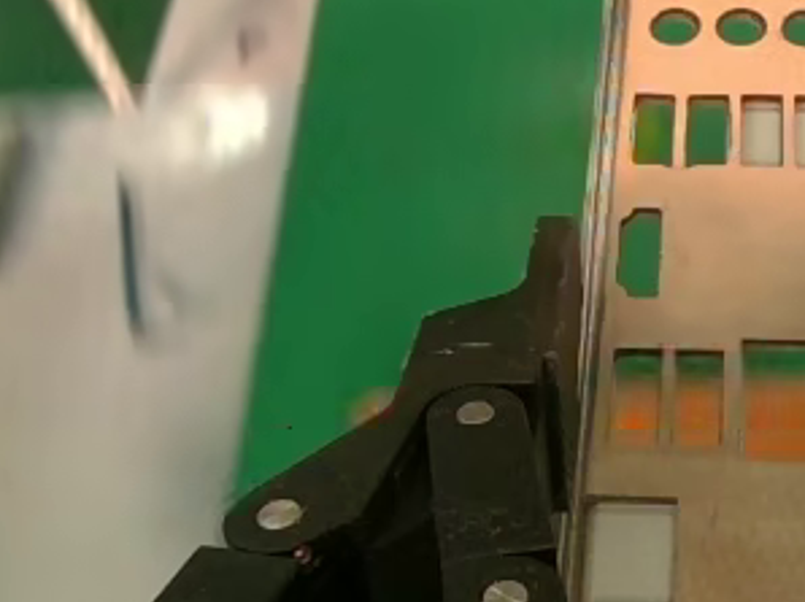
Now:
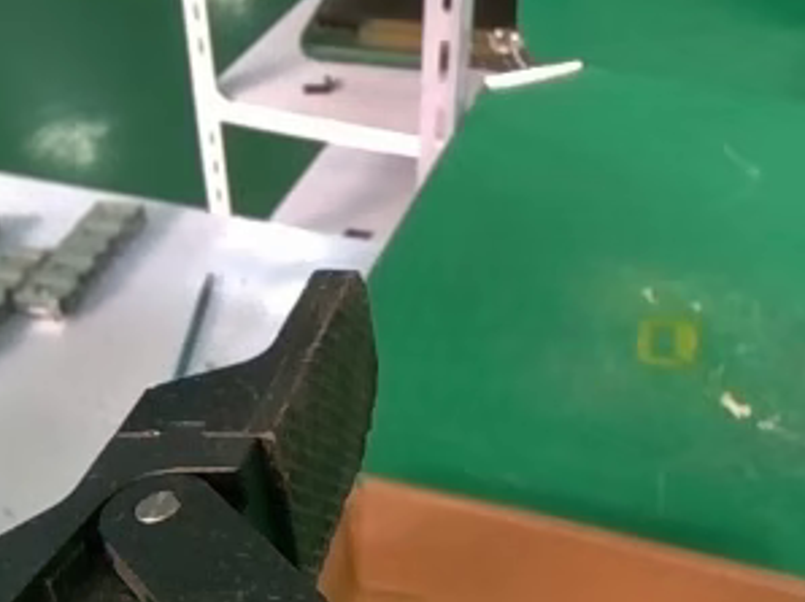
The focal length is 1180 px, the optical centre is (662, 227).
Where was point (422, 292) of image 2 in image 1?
[360, 139]
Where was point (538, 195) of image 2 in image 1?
[443, 2]
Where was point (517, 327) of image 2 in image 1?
[469, 163]
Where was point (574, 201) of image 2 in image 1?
out of view
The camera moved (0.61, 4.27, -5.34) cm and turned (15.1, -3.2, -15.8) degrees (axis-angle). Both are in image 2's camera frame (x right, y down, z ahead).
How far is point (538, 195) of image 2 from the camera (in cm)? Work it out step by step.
In image 1: (443, 2)
Lens distortion: small
With the camera's turn undone = (443, 2) rotated by (-15.1, 3.2, 15.8) degrees = (539, 272)
Disparity in y = 272 - 195 = 77 px
Pixels from centre = 272 - 227 = 45 px
Depth = (focal length * move down - pixels from centre * move ahead) / disparity = (1180 * 4.27 - 45 * (-5.34)) / 77 = (5038.6 - (-240.3)) / 77 = 5278.9 / 77 = 68.6 cm
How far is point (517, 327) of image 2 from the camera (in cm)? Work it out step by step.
In image 1: (469, 163)
Lens distortion: small
With the camera's turn undone = (469, 163) rotated by (-15.1, 3.2, 15.8) degrees = (515, 431)
Disparity in y = 431 - 327 = 104 px
Pixels from centre = 431 - 227 = 204 px
Depth = (focal length * move down - pixels from centre * move ahead) / disparity = (1180 * 4.27 - 204 * (-5.34)) / 104 = (5038.6 - (-1089.36)) / 104 = 6127.96 / 104 = 58.9 cm
